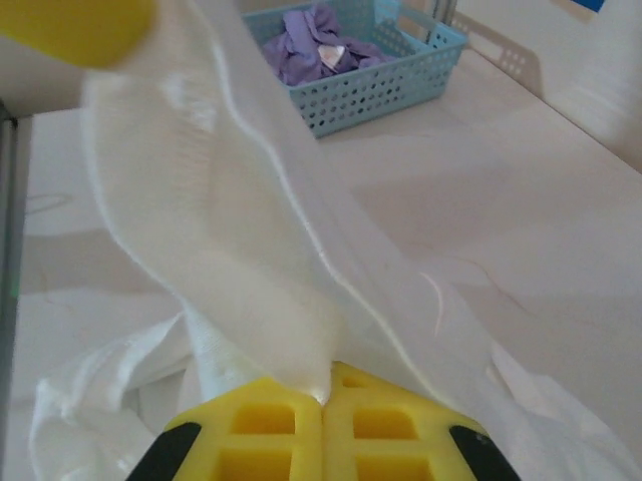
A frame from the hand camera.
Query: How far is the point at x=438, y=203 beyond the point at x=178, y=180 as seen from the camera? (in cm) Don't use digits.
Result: thirty-eight centimetres
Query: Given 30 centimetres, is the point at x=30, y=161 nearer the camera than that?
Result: no
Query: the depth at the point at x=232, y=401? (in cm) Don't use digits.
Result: seven centimetres
